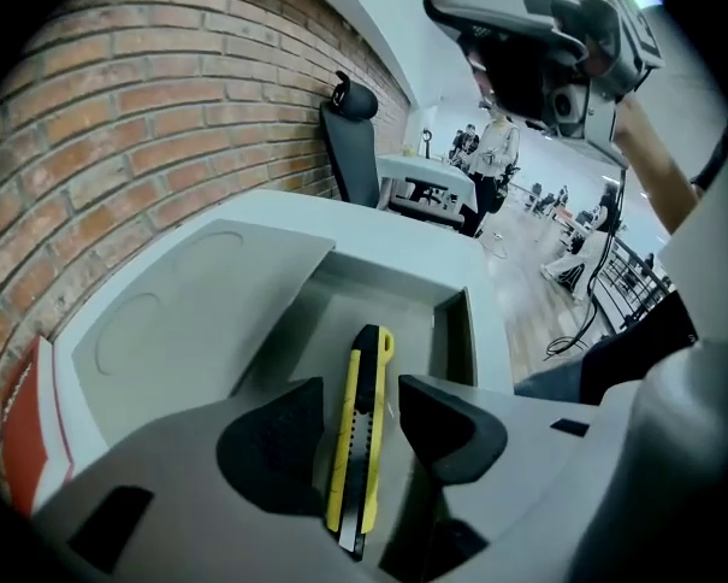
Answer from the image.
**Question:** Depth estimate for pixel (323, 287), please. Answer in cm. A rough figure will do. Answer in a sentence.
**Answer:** It's about 19 cm away.

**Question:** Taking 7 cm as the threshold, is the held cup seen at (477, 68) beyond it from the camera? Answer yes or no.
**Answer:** I can't see the held cup here.

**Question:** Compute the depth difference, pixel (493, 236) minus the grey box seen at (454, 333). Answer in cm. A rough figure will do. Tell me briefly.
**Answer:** 213 cm behind.

